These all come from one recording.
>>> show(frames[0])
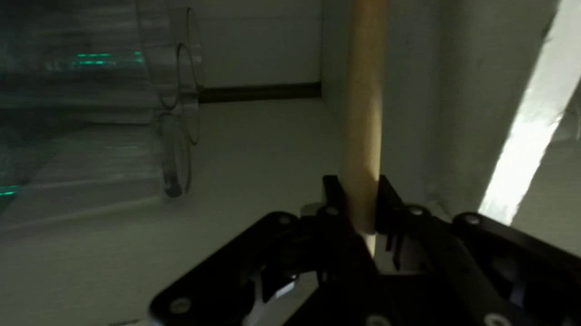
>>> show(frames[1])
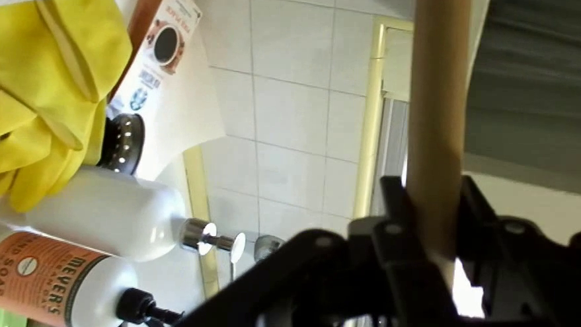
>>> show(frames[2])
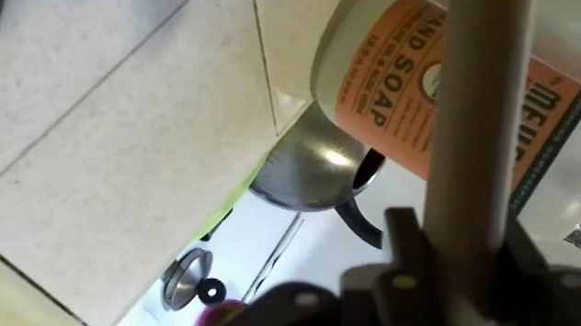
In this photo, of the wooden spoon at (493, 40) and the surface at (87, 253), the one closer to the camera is the wooden spoon at (493, 40).
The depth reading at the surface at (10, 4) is 15 cm.
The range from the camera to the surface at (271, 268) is 100 cm.
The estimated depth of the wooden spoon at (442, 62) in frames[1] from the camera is 14 cm.
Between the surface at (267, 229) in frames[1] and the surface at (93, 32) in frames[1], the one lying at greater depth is the surface at (267, 229) in frames[1].
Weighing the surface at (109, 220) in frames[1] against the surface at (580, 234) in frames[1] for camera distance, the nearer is the surface at (580, 234) in frames[1].
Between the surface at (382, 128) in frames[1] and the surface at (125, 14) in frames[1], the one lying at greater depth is the surface at (382, 128) in frames[1].
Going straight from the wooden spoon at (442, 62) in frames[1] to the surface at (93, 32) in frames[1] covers 40 cm.
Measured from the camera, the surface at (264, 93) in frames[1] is 69 cm away.
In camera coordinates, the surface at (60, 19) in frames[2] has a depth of 16 cm.
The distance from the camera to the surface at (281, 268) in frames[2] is 107 cm.
